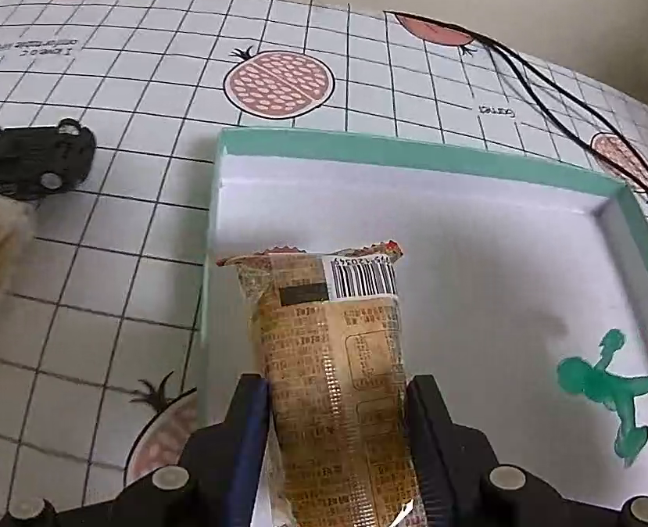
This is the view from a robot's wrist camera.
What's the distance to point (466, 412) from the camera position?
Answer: 7.0 in
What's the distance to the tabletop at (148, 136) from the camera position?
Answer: 8.9 in
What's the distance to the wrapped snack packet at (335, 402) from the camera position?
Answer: 4.6 in
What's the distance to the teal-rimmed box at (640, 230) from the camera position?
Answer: 8.6 in
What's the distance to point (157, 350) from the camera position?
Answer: 6.7 in
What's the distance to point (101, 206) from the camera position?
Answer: 7.9 in
